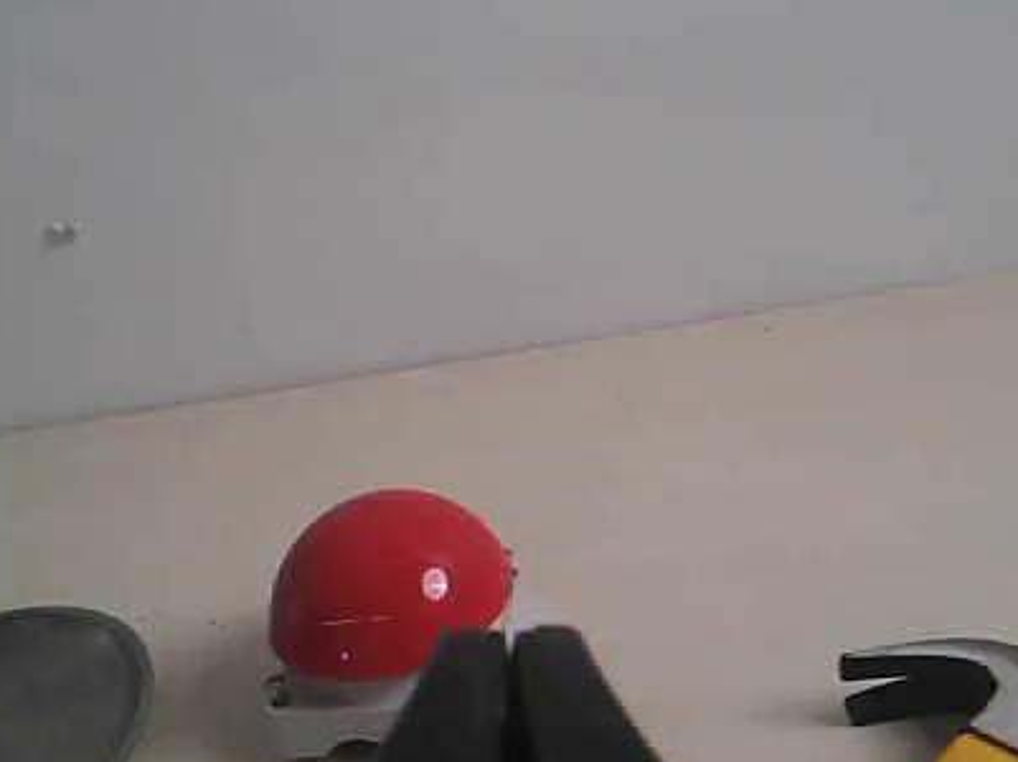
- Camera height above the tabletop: 29.8 cm
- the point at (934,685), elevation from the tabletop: 1.6 cm
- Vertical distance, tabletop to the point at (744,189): 7.5 cm
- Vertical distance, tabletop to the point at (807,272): 2.1 cm
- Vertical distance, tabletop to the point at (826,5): 16.0 cm
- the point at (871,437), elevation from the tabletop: 0.0 cm
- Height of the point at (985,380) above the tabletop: 0.0 cm
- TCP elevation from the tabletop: 21.8 cm
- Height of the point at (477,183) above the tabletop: 10.7 cm
